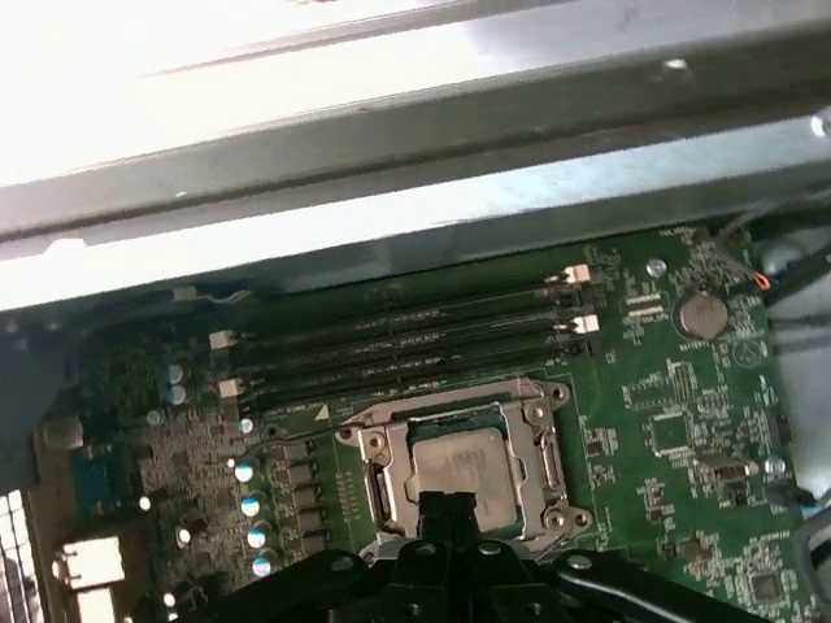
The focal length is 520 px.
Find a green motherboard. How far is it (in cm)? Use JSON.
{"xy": [235, 427], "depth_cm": 22.4}
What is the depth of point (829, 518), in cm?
19.6
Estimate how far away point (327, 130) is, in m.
0.075
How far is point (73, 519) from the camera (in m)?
0.207
